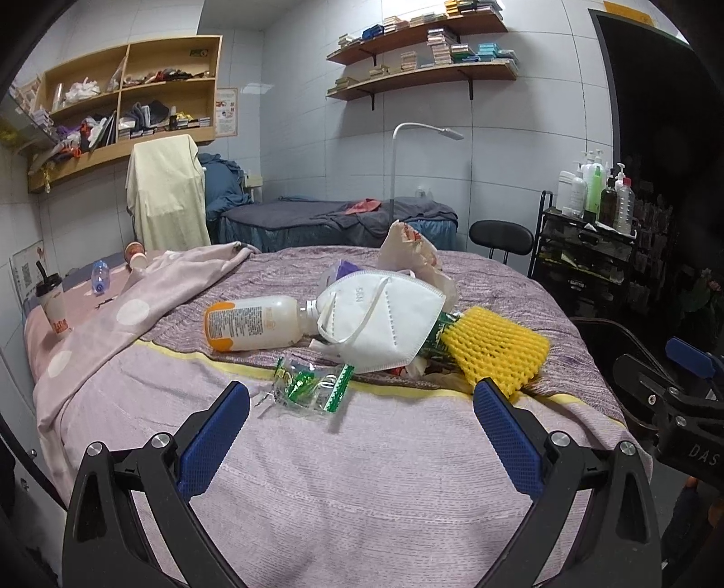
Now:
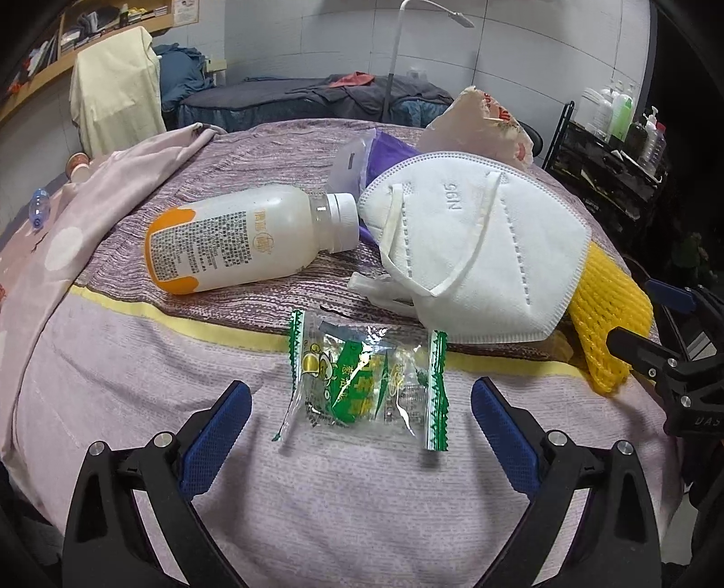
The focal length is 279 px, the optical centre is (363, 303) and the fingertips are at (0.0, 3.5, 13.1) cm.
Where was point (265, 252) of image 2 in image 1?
[270, 329]
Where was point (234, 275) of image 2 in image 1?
[253, 341]
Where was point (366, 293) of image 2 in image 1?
[320, 351]
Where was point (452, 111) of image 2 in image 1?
[388, 241]
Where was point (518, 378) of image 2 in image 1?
[411, 398]
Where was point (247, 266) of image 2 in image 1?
[261, 336]
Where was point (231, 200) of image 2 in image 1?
[254, 300]
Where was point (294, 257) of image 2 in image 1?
[286, 334]
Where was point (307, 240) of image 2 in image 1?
[294, 325]
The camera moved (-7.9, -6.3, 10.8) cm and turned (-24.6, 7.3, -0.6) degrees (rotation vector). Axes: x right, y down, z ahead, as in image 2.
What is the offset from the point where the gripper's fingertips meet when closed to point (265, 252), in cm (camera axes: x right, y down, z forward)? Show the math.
Same point in image 1: (270, 329)
Lens distortion: too large to triangulate
Depth by eye ≈ 15.2 cm
Right of the camera ≈ -5.7 cm
Down from the camera ≈ -2.9 cm
From the fingertips = (right, down, depth) - fingertips = (-5.7, -2.9, 15.2) - (0.0, 3.5, 13.1) = (-5.7, -6.4, 2.1) cm
Would the fingertips close on that exact spot? no
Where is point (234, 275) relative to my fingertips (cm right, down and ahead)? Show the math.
Same point in image 1: (253, 341)
Lens distortion: too large to triangulate
Depth by eye ≈ 15.5 cm
Right of the camera ≈ -7.8 cm
Down from the camera ≈ -1.7 cm
From the fingertips = (right, down, depth) - fingertips = (-7.8, -1.7, 15.5) - (0.0, 3.5, 13.1) = (-7.8, -5.2, 2.4) cm
Would the fingertips close on that exact spot? no
